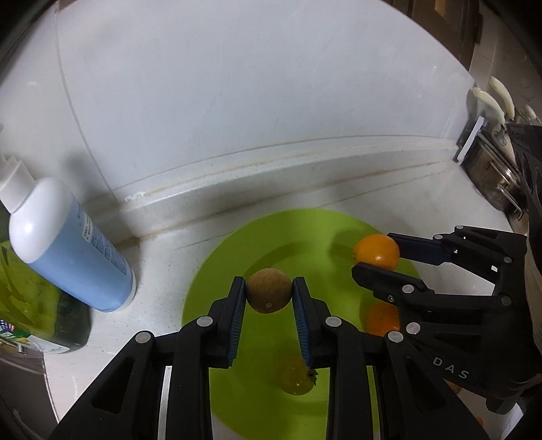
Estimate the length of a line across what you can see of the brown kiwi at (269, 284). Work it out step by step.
Actual size ≈ 2.5 cm
Edge pixels: (269, 267), (269, 313)
Size in the image = 313 - 267 = 46 px
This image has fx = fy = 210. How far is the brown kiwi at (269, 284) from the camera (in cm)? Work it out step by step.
Distance from the camera = focal length × actual size / size in the image = 210 × 2.5 / 46 = 11.4 cm
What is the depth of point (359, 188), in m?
0.264
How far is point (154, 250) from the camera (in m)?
0.194
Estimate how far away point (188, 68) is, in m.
0.108
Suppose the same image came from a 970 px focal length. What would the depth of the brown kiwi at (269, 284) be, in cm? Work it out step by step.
Distance from the camera = focal length × actual size / size in the image = 970 × 2.5 / 46 = 52.7 cm
